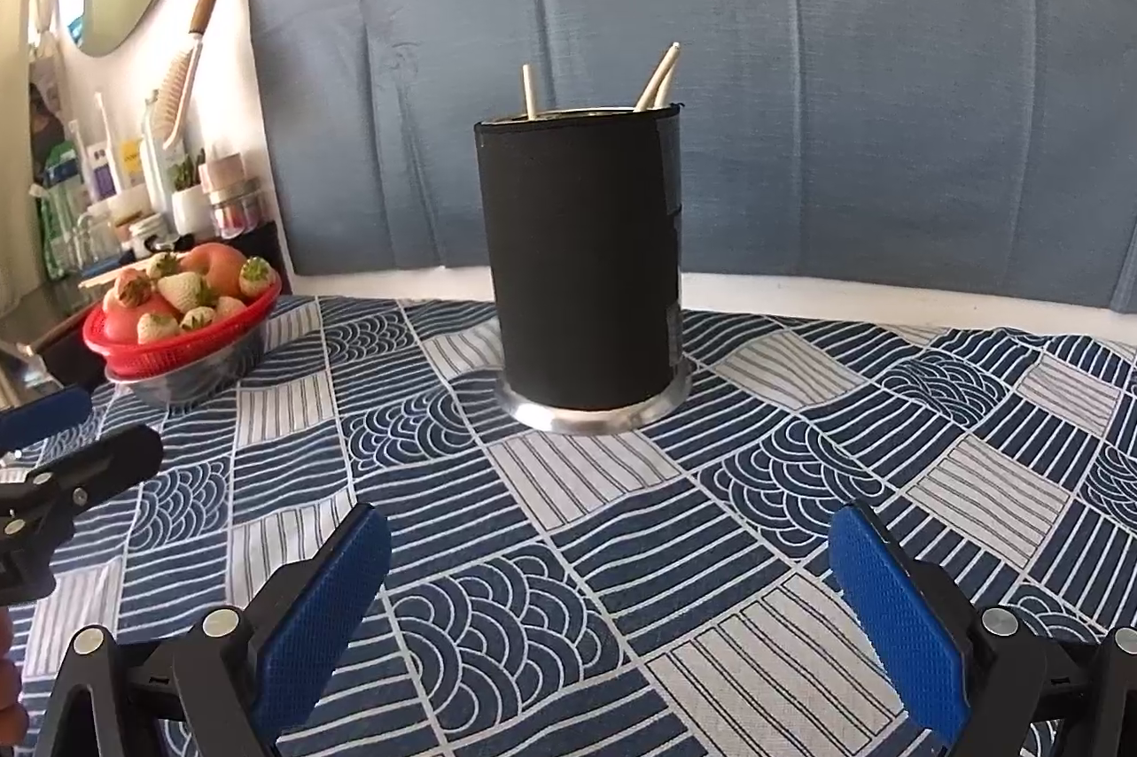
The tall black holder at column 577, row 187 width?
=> 96 mm
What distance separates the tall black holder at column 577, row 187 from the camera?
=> 235 mm
